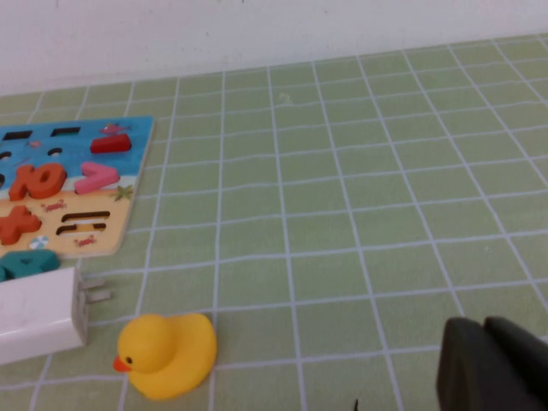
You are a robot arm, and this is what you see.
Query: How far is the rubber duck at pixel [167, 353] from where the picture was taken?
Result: About 24.2 centimeters
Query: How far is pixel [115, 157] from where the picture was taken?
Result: About 39.2 centimeters
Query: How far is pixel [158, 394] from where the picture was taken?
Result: About 24.4 centimeters
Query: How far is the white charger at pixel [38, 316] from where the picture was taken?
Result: About 26.4 centimeters
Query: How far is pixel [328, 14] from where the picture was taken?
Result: About 45.4 centimeters
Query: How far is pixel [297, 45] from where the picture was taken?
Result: About 47.2 centimeters
